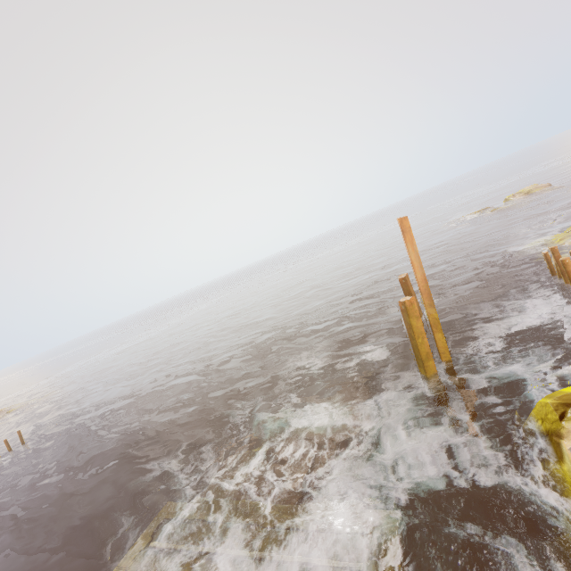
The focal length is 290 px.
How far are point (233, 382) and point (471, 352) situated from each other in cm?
1330

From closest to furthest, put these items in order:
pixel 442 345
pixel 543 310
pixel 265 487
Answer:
pixel 265 487 → pixel 442 345 → pixel 543 310

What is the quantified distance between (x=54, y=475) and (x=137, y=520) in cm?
1005

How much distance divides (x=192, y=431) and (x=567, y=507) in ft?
45.4

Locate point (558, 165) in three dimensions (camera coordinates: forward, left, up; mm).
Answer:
(61906, -59101, 26020)

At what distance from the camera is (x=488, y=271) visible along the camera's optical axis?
61.5ft

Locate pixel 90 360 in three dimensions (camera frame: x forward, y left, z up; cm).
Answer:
(6712, 4583, -1773)

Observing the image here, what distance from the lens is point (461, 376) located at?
10117 millimetres

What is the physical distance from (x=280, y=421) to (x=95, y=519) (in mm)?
7827

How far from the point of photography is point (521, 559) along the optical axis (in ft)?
16.4

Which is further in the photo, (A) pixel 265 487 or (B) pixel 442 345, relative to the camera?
(B) pixel 442 345

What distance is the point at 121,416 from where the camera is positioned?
20.8 m

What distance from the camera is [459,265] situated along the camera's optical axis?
890 inches

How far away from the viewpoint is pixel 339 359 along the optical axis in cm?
1526

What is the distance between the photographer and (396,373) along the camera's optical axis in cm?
1194

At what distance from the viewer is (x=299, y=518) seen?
6594 mm

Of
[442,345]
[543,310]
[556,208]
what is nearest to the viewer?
[442,345]

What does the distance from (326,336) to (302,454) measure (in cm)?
1095

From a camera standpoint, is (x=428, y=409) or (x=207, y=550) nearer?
(x=207, y=550)

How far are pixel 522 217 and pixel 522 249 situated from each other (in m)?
14.8

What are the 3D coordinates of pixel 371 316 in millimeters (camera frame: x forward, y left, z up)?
(19625, -5918, -2116)

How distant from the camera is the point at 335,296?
96.2ft

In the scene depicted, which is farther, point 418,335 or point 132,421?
point 132,421
